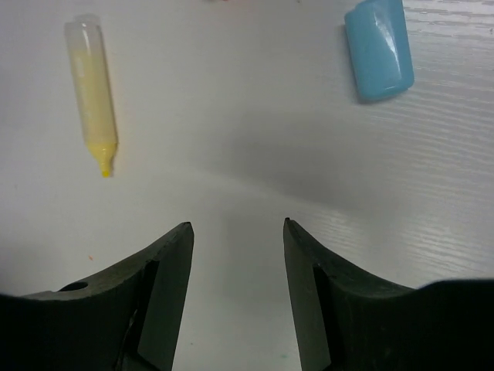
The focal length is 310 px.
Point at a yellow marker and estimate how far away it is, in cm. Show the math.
Position in the image: (82, 34)
Endpoints: (80, 19), (108, 176)
Size in pixels = sqrt((108 - 80)**2 + (176 - 19)**2) = 159 px
True size ~ 10.8 cm
Distance from the camera = focal length * true size / size in pixels = 310 * 10.8 / 159 = 21.1 cm
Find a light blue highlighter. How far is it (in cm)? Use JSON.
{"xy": [376, 27], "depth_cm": 13.5}
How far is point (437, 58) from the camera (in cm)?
14.3
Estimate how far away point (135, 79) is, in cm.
20.4
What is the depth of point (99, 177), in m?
0.241
